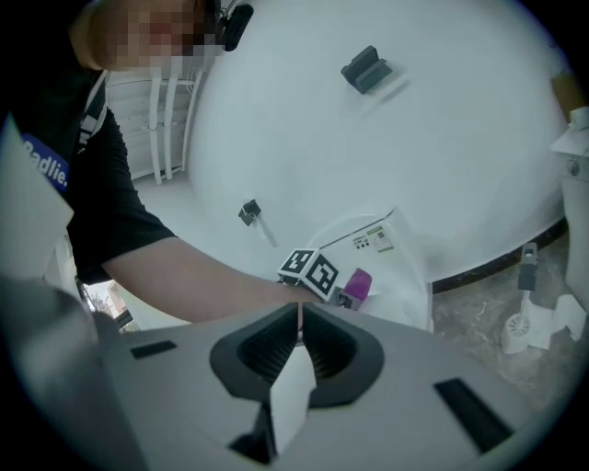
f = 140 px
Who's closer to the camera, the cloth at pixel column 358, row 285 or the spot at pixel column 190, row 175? cloth at pixel column 358, row 285
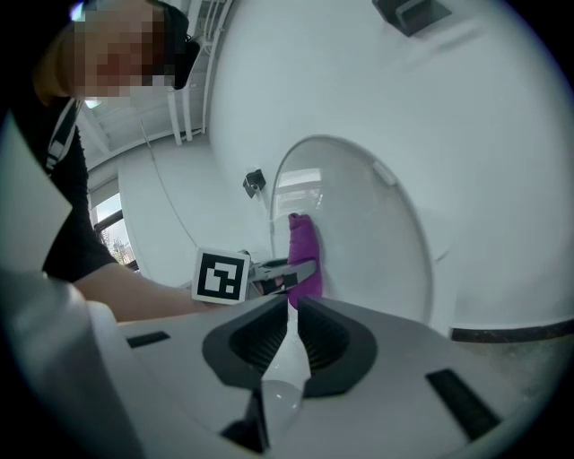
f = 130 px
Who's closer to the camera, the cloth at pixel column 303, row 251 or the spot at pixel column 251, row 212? cloth at pixel column 303, row 251
